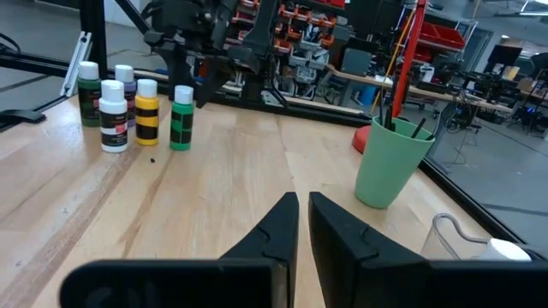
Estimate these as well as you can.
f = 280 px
3D distance between the yellow bottle at (147, 111) and the black-and-white bottle at (112, 115) ... 51 mm
approx. length of the green bottle at (181, 119) ... 104 mm
viewer distance to the green bottle at (181, 119) ... 426 mm
camera depth of the black-and-white bottle at (112, 115) ... 372 mm
